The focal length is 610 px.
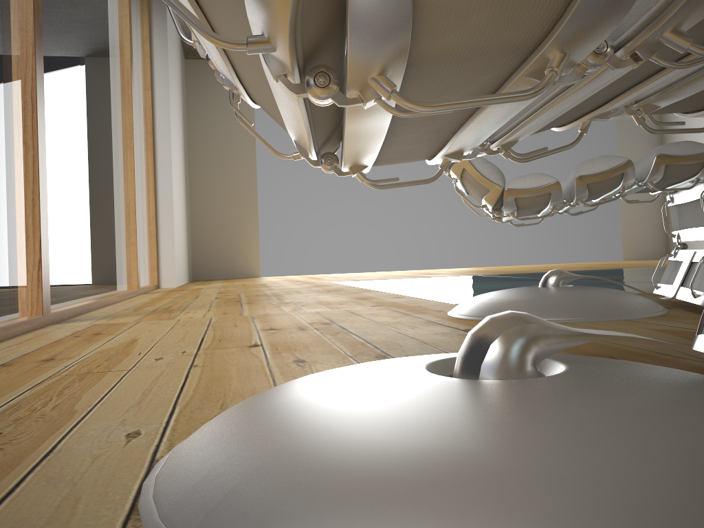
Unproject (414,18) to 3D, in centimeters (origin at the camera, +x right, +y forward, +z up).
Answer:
(3, 28, 10)

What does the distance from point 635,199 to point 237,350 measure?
7740 millimetres

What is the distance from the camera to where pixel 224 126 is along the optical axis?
6809mm

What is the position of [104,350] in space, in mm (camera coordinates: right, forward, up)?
(-486, 1194, -205)

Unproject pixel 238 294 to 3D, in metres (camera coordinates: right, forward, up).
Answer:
(-0.59, 3.17, -0.25)

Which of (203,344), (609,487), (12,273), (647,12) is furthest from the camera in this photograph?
(12,273)

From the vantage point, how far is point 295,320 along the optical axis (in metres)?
1.64

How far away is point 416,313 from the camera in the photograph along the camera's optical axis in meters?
1.69

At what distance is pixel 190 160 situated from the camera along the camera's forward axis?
6.73m

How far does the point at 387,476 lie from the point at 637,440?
14 centimetres

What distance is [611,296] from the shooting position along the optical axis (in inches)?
56.6

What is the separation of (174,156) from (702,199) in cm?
426

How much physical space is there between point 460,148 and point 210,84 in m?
6.65

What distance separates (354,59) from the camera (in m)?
0.29

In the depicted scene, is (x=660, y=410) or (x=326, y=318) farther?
(x=326, y=318)

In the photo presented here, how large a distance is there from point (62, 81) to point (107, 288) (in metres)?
1.02

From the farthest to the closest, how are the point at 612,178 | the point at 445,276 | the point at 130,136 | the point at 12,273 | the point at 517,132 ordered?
the point at 445,276 → the point at 130,136 → the point at 12,273 → the point at 612,178 → the point at 517,132

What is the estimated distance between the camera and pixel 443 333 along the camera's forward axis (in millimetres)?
1235

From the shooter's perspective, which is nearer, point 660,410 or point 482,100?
point 482,100

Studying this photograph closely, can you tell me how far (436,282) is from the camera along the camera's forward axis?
12.1 feet

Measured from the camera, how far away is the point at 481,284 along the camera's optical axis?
10.5 ft

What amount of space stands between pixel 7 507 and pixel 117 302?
2663 millimetres

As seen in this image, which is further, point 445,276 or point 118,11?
point 445,276
